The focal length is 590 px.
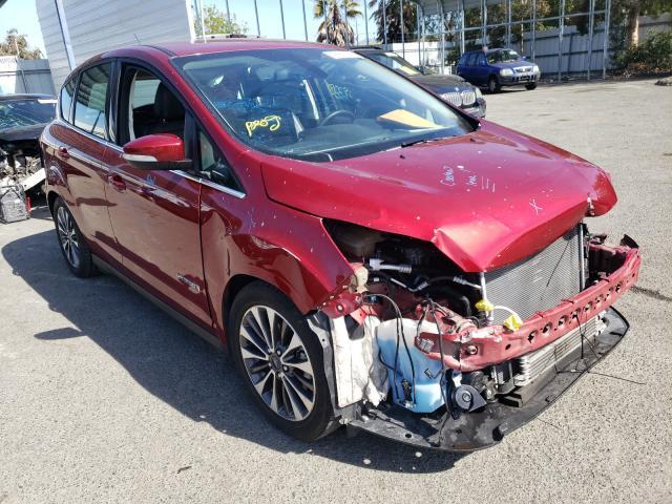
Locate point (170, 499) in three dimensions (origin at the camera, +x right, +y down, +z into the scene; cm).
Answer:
(-74, 111, 265)

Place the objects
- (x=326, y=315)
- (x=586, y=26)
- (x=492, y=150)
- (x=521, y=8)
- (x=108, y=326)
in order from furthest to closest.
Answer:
(x=521, y=8)
(x=586, y=26)
(x=108, y=326)
(x=492, y=150)
(x=326, y=315)

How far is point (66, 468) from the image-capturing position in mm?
2896

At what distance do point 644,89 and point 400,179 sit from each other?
67.2ft

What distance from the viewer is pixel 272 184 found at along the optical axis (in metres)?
2.70

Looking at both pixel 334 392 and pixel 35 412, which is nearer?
pixel 334 392

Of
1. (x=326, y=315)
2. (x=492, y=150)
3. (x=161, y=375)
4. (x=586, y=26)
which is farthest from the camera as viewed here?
(x=586, y=26)

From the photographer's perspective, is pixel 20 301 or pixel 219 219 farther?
pixel 20 301

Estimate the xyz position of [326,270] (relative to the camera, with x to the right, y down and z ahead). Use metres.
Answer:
(-0.04, 0.07, 2.38)

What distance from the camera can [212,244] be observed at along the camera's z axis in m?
3.00

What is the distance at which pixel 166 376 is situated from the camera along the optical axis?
3.69 m

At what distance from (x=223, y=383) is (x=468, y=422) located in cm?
162

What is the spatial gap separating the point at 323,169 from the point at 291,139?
0.50 metres

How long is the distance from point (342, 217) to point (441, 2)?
108ft

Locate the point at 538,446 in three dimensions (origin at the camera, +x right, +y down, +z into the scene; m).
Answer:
(0.96, 0.92, 2.79)

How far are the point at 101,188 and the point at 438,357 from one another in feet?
9.52

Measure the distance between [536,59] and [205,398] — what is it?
3344 cm

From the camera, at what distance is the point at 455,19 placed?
141ft

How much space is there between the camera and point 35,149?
867 cm

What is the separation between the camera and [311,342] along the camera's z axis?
8.44ft

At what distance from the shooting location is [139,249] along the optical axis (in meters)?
3.86

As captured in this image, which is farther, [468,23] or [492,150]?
[468,23]

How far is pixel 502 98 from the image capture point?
72.2ft
